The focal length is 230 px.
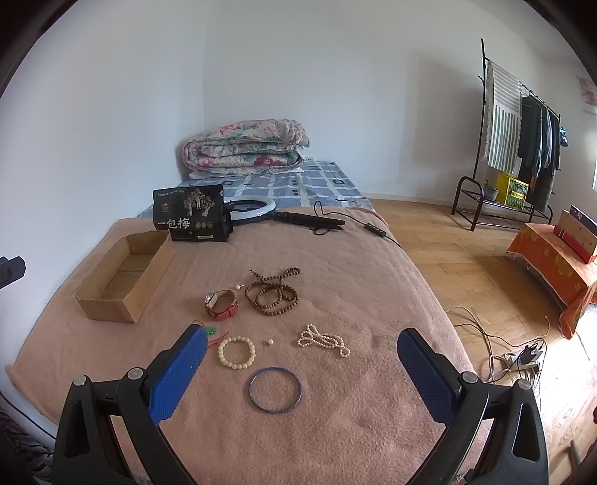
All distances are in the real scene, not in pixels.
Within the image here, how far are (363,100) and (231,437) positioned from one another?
195.2cm

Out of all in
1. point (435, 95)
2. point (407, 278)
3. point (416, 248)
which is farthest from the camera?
point (435, 95)

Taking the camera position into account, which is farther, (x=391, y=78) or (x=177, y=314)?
(x=391, y=78)

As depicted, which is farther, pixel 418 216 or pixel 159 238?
pixel 418 216

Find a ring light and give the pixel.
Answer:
(253,209)

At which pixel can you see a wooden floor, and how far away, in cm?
[485,268], 103.5 cm

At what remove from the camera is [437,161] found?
1662mm

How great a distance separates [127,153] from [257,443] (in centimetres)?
106.4

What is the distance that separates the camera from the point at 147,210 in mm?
860

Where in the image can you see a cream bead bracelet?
(236,351)

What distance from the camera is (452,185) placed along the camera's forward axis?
1.778 m

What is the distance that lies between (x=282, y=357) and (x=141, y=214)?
0.915 meters

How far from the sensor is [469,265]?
1.067m

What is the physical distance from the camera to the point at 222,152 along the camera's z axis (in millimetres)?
1175

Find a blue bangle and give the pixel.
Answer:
(275, 389)

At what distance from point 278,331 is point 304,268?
0.171 m

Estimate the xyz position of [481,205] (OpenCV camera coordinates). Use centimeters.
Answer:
(139.3, -41.5, 132.2)

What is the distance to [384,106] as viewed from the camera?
1424 millimetres

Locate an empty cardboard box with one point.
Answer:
[125, 276]

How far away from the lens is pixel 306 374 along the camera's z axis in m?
0.290

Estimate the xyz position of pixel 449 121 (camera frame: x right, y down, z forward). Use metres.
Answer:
(1.318, -1.216, 1.428)

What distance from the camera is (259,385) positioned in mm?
273

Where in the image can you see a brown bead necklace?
[272, 293]
